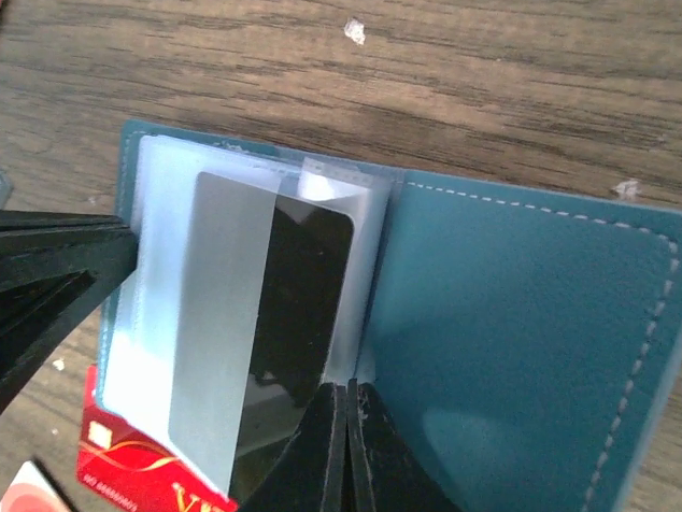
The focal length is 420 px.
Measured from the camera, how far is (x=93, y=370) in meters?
0.160

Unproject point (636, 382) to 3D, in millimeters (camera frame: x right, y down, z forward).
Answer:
(56, 24, 79)

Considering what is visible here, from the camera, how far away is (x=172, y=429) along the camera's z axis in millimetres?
132

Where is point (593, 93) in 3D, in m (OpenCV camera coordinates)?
(0.056, -0.036, 0.093)

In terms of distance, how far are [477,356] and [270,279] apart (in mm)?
52

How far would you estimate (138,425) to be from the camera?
140mm

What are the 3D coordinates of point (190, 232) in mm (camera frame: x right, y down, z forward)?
(-43, -7, 120)

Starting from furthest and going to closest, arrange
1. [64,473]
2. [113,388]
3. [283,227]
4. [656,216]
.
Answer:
[64,473] → [113,388] → [283,227] → [656,216]

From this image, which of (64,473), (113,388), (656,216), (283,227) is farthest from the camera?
(64,473)

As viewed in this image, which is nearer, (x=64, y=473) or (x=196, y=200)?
(x=196, y=200)

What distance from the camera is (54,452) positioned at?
0.572 feet

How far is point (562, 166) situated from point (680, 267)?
3.3 cm

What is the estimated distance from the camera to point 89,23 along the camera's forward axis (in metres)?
0.140

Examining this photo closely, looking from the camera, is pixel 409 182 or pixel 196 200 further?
pixel 196 200

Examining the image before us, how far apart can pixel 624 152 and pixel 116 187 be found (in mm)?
143

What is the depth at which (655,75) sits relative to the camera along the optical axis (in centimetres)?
8.8

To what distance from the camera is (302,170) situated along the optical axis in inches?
4.01

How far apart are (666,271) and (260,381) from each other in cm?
9.3

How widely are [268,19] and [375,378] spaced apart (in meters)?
0.102

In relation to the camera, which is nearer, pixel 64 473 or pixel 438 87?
pixel 438 87

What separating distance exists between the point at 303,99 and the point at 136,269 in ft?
0.245

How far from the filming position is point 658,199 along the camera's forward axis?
91 millimetres

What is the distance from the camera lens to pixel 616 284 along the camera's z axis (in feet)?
0.258
